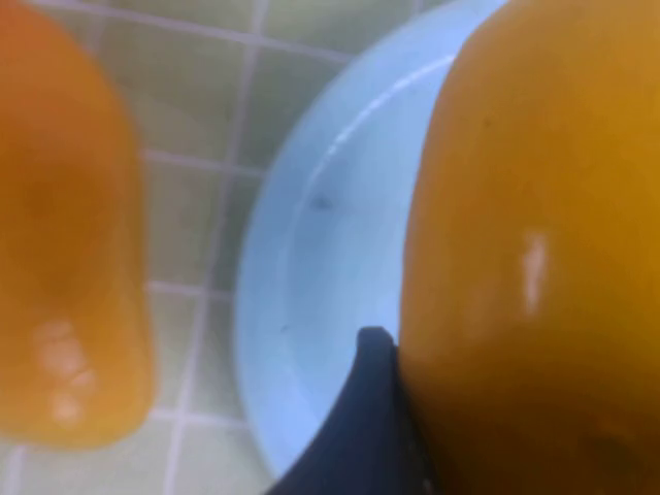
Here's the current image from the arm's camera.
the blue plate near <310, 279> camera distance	194 mm.
